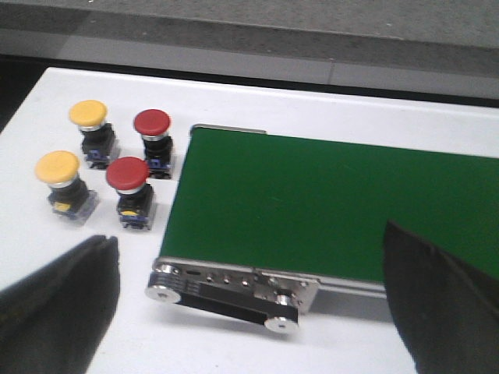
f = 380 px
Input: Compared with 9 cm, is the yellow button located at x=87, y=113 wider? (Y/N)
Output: N
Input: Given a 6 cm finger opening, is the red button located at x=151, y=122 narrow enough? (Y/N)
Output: Y
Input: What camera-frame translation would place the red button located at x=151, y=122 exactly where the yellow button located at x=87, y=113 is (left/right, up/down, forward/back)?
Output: left 6.7 cm, up 1.0 cm, forward 0.4 cm
